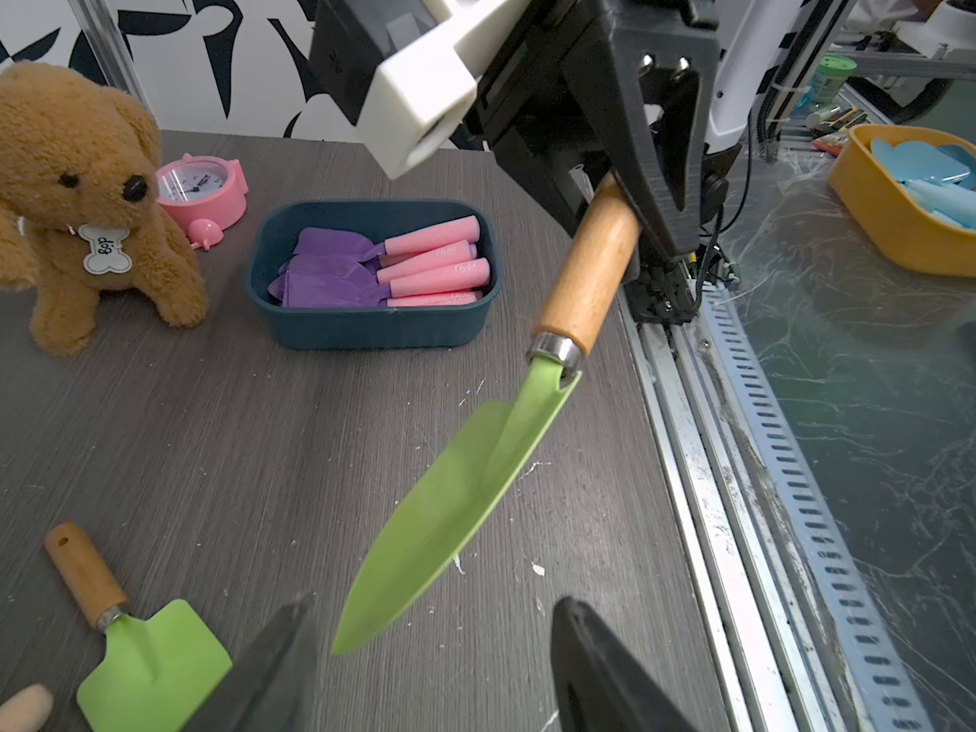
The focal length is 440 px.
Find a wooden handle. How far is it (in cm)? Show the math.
Pixel: (605, 242)
Edge pixels: (568, 252), (622, 275)
Apparent span = √((622 - 568)² + (275 - 252)²) = 59 px
Real span ≈ 2.0 cm
Depth = focal length × real span / apparent span = 440 × 2.0 / 59 = 14.9 cm
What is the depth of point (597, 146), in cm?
19.2
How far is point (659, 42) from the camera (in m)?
0.148
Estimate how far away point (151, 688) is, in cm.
27.4
